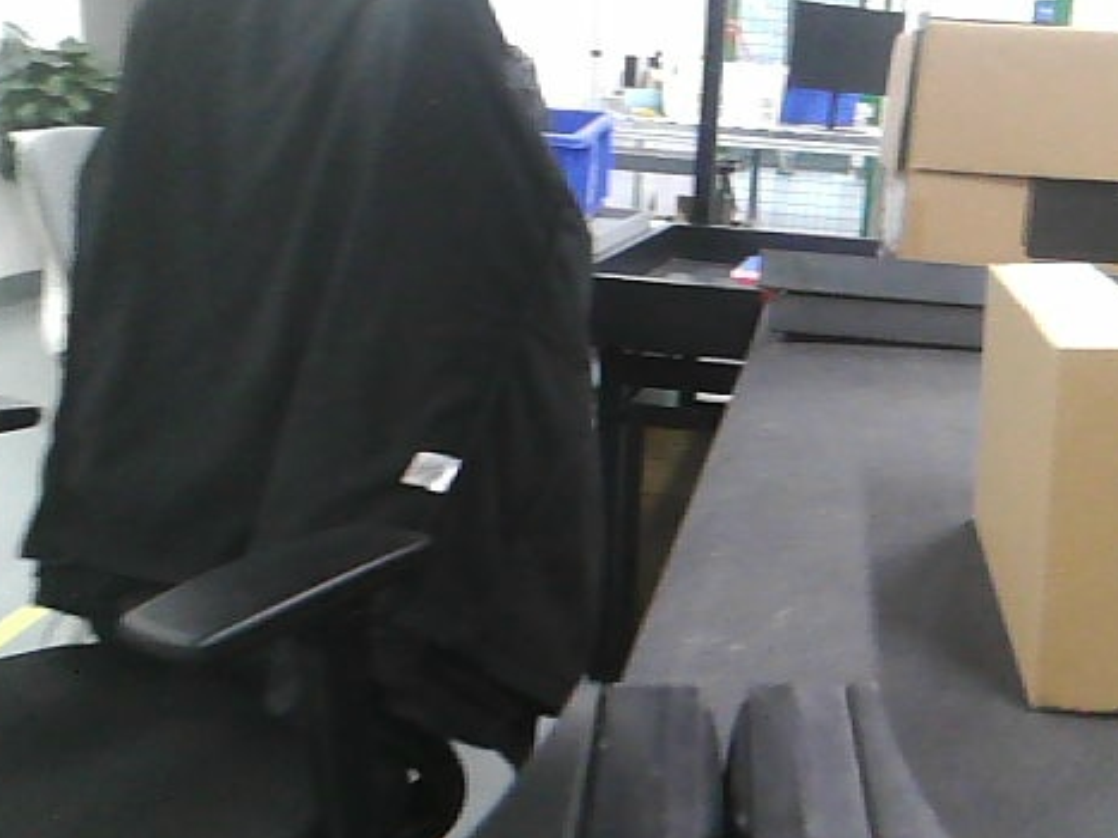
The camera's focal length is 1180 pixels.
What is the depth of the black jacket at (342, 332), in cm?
98.3
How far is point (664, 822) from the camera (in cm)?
9.0
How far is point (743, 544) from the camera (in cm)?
62.8
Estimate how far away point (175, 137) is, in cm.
99.9
